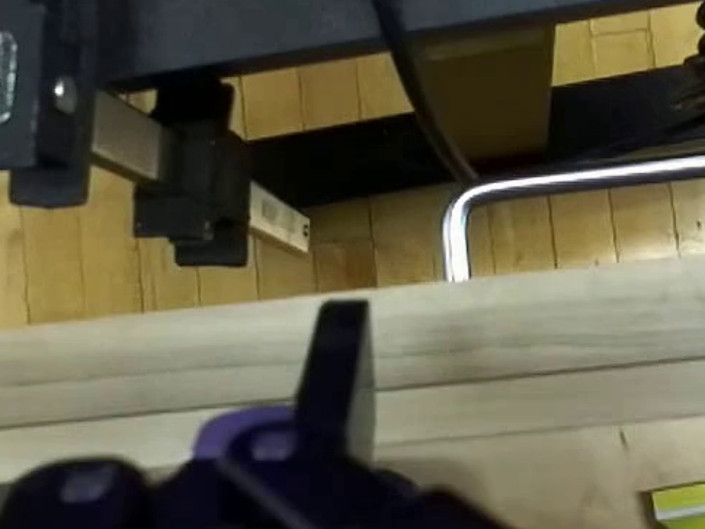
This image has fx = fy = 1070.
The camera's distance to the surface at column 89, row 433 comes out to 219 millimeters.
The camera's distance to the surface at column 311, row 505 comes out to 107 millimeters.
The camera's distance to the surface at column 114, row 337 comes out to 211 millimeters.
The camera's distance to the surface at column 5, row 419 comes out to 218 millimeters.
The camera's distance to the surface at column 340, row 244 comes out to 1039 millimeters.
